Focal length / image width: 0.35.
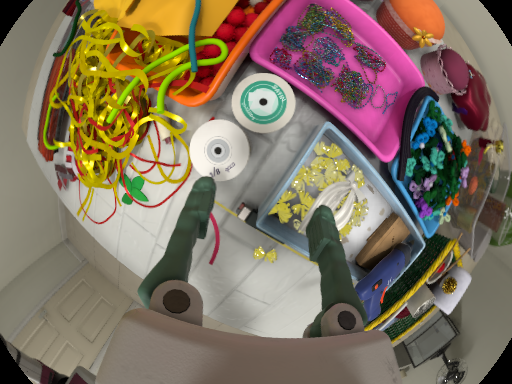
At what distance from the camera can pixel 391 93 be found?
0.162m

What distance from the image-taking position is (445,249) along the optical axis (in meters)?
0.154

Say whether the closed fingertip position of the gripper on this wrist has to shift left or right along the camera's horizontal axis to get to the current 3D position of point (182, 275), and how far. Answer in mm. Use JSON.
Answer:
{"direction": "left", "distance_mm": 35}

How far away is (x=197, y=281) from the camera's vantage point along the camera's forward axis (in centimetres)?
27.4

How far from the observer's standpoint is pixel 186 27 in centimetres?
11.1

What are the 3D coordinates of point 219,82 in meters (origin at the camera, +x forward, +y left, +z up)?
(0.127, 0.030, 0.091)

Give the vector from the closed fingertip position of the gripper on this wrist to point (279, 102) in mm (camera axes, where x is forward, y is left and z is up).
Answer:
(17, -16, 97)

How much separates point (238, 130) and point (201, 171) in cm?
5.7

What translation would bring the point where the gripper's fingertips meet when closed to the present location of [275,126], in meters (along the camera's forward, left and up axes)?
(0.024, -0.012, 0.074)

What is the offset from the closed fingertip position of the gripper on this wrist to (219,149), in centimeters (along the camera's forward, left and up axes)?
(5.6, 4.7, 6.0)

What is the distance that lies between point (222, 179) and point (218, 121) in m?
0.059

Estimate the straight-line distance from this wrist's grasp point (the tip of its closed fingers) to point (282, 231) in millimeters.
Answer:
73

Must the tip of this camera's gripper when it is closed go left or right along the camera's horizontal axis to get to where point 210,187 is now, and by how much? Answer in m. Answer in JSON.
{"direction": "left", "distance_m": 0.037}

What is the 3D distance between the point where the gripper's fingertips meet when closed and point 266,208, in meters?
0.041

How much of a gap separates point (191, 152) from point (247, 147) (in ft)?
0.193

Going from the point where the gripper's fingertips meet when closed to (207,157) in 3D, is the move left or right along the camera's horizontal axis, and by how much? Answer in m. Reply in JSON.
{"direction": "left", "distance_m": 0.056}

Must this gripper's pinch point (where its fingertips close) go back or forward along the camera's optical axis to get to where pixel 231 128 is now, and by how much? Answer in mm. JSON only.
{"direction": "forward", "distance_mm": 29}

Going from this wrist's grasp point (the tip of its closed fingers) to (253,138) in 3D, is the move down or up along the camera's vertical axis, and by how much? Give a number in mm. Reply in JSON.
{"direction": "up", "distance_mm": 74}

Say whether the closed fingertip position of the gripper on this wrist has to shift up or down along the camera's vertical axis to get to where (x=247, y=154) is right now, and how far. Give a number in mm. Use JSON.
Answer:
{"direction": "up", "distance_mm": 49}

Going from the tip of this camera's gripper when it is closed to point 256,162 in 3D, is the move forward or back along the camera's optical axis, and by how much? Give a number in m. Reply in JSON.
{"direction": "forward", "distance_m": 0.072}
